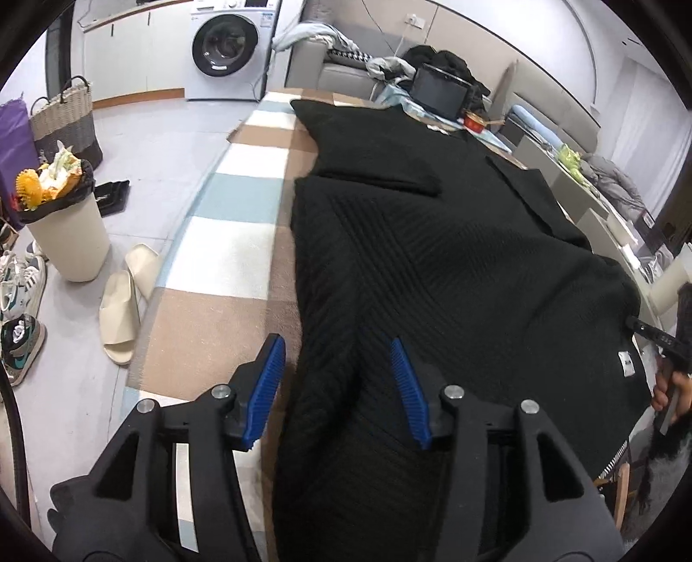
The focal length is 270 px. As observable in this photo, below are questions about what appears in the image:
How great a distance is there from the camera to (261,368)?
91mm

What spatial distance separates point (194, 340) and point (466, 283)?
20.3 centimetres

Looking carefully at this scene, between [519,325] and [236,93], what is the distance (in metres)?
2.420

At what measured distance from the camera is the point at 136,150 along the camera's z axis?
1171 mm

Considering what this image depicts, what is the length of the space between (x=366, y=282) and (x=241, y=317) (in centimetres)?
8.5

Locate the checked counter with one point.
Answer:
(225, 259)

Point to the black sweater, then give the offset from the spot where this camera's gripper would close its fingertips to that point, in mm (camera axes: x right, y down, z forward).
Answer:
(432, 268), offset (74, -39, 63)

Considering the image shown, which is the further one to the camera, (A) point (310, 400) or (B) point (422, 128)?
(B) point (422, 128)

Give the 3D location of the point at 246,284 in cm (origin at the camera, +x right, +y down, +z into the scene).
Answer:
(-6.3, 0.7, 18.3)

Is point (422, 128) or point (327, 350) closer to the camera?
point (327, 350)

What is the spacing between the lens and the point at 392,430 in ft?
0.412

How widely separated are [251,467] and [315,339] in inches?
3.22

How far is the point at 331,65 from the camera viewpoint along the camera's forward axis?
60.89 inches

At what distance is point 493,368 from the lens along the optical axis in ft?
0.531

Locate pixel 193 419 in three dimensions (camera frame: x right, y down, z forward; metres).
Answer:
(-0.041, 0.042, 0.061)

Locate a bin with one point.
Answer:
(65, 228)

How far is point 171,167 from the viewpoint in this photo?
43.95 inches

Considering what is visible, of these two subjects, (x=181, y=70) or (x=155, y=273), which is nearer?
(x=155, y=273)

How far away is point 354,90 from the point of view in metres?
1.583

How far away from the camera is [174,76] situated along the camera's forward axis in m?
1.580
